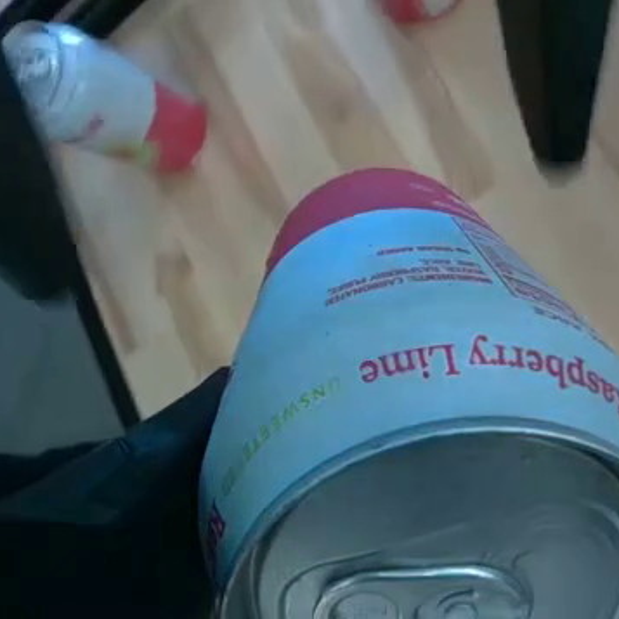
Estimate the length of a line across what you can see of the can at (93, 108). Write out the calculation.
True span ≈ 5.9 cm
Edge pixels: (73, 143), (123, 57)
Span in pixels = √((123 - 73)² + (143 - 57)²) = 99 px
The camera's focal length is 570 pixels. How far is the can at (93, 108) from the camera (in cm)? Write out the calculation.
Distance = focal length · true span / span in pixels = 570 · 5.9 / 99 = 34.0 cm
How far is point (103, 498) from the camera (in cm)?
6.1
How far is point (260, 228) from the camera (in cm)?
40.5
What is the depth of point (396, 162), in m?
0.366
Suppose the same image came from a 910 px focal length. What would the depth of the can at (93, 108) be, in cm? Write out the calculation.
Distance = focal length · true span / span in pixels = 910 · 5.9 / 99 = 54.2 cm
